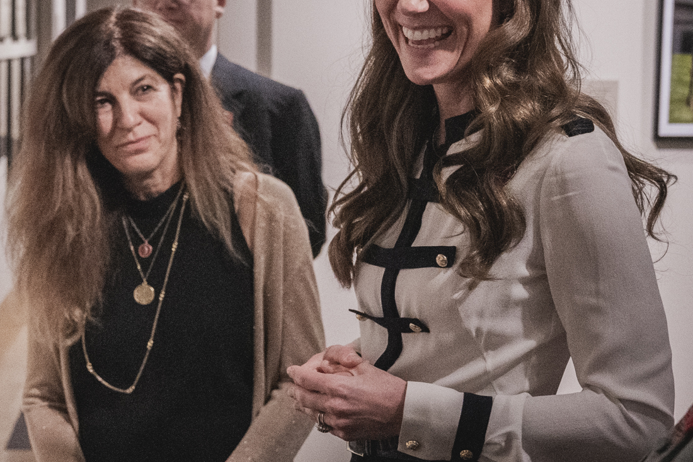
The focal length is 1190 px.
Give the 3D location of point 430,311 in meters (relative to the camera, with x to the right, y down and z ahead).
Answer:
(0.12, 0.12, 1.79)

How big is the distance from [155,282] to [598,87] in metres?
2.56

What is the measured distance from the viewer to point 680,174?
4579 millimetres

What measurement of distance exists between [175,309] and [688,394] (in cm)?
288

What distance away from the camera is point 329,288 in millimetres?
4351

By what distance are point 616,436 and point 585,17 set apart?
118 inches

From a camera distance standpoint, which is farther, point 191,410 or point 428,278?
point 191,410

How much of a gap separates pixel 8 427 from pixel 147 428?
3.65m

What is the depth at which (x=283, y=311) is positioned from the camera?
2.35 meters

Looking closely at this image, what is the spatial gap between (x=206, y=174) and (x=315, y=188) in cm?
157

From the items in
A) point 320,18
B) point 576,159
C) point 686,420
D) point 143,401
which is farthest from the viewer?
point 320,18

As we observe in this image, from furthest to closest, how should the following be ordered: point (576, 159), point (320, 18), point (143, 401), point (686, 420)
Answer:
point (320, 18) → point (143, 401) → point (576, 159) → point (686, 420)

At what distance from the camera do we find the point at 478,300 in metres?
1.76

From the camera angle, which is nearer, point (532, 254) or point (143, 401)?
point (532, 254)

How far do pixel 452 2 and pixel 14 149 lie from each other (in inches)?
299

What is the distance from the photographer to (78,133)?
2.38 metres

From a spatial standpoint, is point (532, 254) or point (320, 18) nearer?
point (532, 254)

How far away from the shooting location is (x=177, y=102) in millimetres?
2412

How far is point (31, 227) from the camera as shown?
2.35m

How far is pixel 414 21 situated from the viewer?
6.06 ft

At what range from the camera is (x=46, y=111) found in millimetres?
2393

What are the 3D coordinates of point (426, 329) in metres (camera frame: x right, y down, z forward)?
(0.12, 0.15, 1.80)

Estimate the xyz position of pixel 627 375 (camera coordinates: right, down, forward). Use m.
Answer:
(0.38, 0.20, 1.70)
